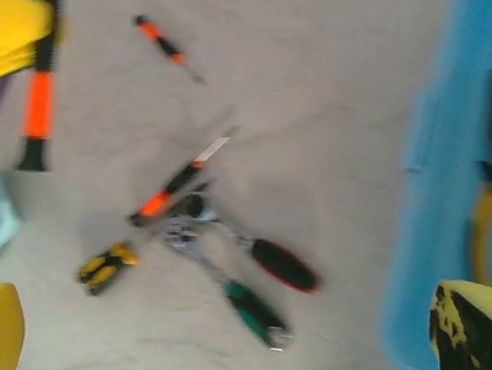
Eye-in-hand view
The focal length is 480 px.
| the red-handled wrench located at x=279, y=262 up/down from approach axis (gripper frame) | 188 millimetres down |
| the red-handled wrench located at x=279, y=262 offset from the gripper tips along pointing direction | 222 millimetres |
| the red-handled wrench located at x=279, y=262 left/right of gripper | Right |
